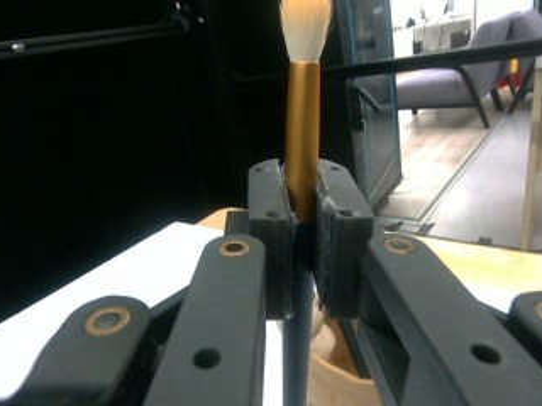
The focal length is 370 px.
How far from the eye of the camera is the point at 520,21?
265.9 cm

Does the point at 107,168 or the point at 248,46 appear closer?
the point at 107,168

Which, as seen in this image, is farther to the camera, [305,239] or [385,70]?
[385,70]

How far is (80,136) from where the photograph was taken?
3.693 ft

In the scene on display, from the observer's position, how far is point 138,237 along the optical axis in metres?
1.321

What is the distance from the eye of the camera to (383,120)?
190.7 centimetres

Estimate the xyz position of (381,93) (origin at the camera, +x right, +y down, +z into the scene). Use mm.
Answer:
(554, -546, 1838)

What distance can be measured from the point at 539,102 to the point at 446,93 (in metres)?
2.011

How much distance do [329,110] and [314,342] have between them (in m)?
1.337

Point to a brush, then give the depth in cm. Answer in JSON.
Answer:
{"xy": [300, 127], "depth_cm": 10.2}

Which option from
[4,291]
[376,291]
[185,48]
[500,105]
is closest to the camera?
[376,291]

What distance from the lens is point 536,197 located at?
146.1cm

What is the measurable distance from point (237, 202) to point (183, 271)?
1.084 m

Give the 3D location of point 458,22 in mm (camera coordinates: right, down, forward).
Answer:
(1936, -1868, 3791)

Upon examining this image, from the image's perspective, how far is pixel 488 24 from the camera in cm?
267.8

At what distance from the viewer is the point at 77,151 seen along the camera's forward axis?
1122mm

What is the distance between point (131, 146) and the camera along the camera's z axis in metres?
1.261

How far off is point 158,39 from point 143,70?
121 millimetres
